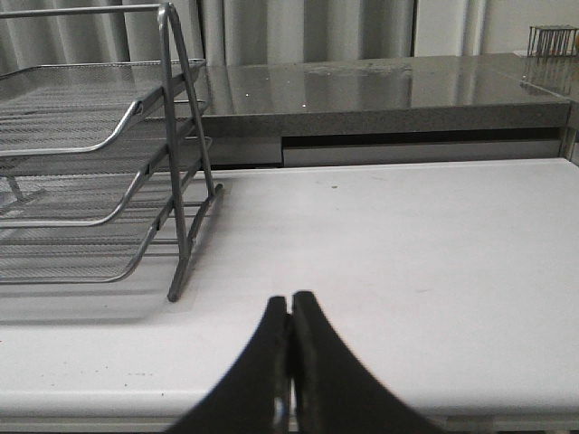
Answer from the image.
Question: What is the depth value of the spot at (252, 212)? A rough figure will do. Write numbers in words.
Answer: sixty centimetres

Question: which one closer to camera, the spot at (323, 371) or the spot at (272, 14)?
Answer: the spot at (323, 371)

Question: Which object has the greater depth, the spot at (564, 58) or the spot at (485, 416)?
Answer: the spot at (564, 58)

